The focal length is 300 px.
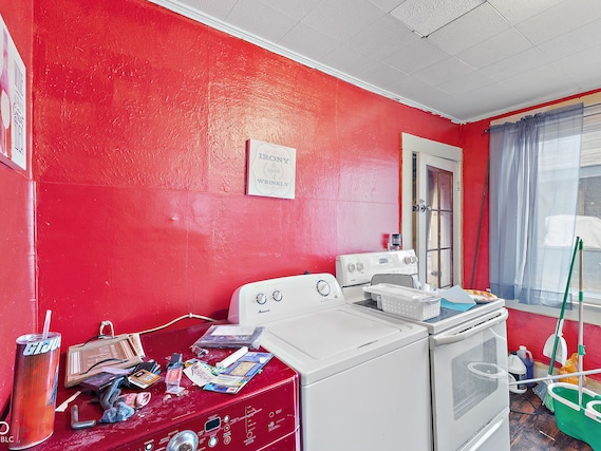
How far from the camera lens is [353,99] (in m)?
2.17

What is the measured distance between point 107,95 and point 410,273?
211cm

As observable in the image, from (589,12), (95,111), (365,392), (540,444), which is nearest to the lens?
(365,392)

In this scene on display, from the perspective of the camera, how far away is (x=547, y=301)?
2.41m

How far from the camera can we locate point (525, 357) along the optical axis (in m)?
2.54

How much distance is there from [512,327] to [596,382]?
62cm

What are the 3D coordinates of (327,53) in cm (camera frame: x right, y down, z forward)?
(17, -106, 183)

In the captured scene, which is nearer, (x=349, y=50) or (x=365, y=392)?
(x=365, y=392)

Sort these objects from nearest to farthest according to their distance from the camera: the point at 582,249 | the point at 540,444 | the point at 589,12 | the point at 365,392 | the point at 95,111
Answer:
the point at 365,392
the point at 95,111
the point at 589,12
the point at 540,444
the point at 582,249

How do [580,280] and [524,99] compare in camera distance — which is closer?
[580,280]

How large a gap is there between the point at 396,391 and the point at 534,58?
2173 mm

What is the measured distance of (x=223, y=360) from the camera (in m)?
1.00

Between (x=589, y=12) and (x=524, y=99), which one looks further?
(x=524, y=99)

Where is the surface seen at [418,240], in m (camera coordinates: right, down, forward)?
(1.04, 0.13, 2.59)

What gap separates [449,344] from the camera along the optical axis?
4.32ft

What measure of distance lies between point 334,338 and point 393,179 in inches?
64.1

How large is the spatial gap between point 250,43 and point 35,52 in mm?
969

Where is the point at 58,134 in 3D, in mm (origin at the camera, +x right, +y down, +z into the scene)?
(-932, -350, 1153)

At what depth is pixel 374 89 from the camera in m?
2.29

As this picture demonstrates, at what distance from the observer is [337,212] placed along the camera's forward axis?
80.9 inches

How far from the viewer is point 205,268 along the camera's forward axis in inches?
58.7

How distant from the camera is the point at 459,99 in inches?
99.4

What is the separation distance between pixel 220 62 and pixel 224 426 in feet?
5.21
